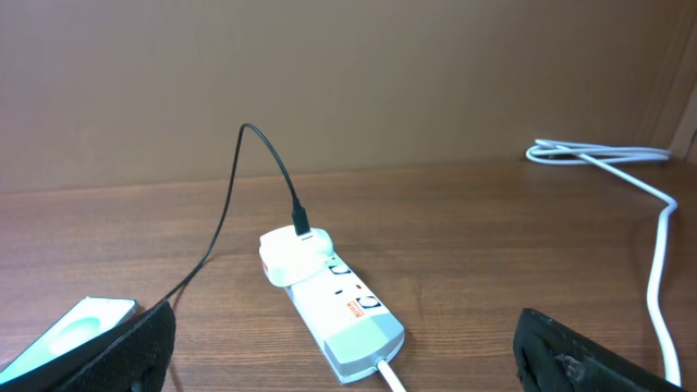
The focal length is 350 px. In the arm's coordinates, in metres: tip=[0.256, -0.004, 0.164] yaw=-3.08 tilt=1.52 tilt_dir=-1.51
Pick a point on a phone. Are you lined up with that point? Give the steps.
Phone: at (95, 315)
Spot straight below the gripper: below the image
Gap right in the image ≈ -0.257 m
Gap up in the image ≈ 0.179 m
Image right, in the arm's axes = (cos(yaw), sin(yaw)) = (cos(-3.08), sin(-3.08)) = (-0.998, -0.062)
Image up, in the arm's axes = (-sin(yaw), cos(yaw)) = (0.062, -0.998)
Move = gap right × image right + gap up × image up = -0.257 × (-0.998, -0.062) + 0.179 × (0.062, -0.998) = (0.268, -0.163) m
New position = tip + move = (0.256, -0.004) + (0.268, -0.163) = (0.524, -0.167) m
Length of the move = √(0.268² + (-0.163)²) = 0.314 m
Lined up (within 0.02 m)? 0.314 ≥ 0.02, so no
